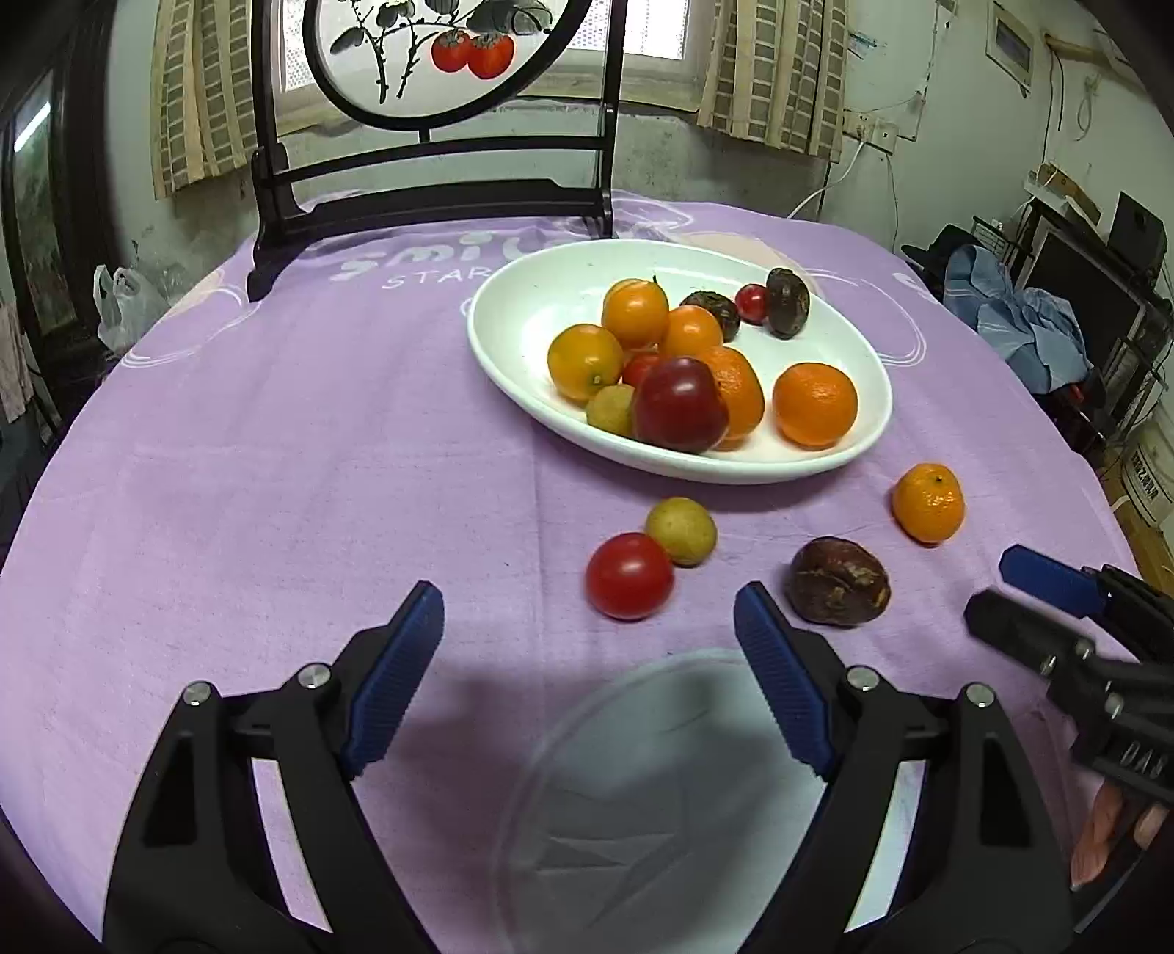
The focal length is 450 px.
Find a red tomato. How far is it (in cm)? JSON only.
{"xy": [629, 571], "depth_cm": 14.4}
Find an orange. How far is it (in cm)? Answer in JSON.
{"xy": [927, 498], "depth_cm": 17.5}
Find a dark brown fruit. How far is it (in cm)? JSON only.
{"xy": [837, 584], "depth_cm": 13.6}
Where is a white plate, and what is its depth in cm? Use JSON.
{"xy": [544, 293], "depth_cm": 29.1}
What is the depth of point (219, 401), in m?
0.211
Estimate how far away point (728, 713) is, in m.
0.133
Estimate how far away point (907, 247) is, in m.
0.921
